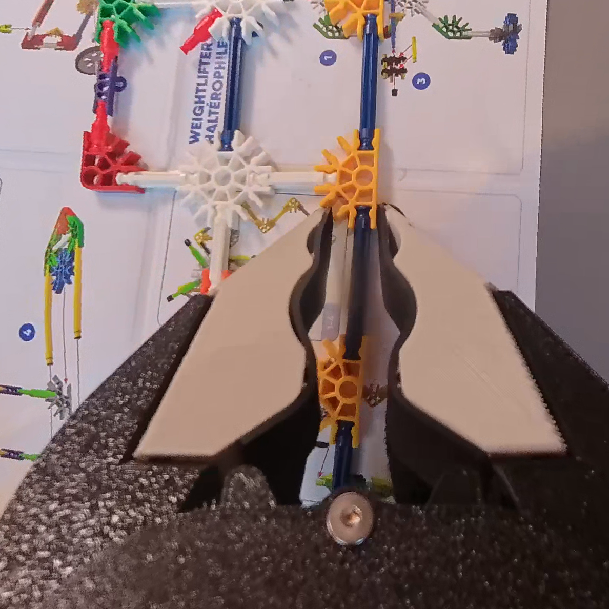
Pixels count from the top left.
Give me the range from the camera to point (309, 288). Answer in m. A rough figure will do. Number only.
0.10
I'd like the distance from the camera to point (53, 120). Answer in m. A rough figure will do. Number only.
0.18
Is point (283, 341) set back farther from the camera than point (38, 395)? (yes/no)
No.
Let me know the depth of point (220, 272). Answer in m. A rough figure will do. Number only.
0.16
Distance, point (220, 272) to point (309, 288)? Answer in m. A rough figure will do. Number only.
0.07
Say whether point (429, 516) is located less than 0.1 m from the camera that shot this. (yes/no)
Yes.
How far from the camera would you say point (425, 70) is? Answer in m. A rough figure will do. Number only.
0.14
